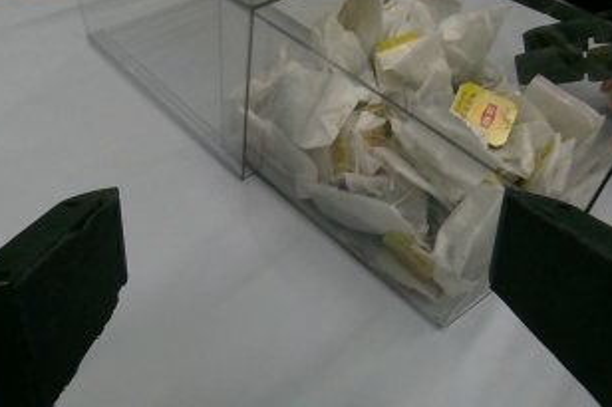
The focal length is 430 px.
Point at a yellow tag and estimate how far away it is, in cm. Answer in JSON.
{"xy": [487, 110], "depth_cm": 22.5}
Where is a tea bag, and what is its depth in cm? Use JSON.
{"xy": [360, 12], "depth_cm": 24.4}
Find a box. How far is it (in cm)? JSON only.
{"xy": [320, 40], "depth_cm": 23.2}
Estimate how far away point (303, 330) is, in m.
0.206
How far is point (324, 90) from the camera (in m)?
0.216
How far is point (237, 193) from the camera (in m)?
0.256
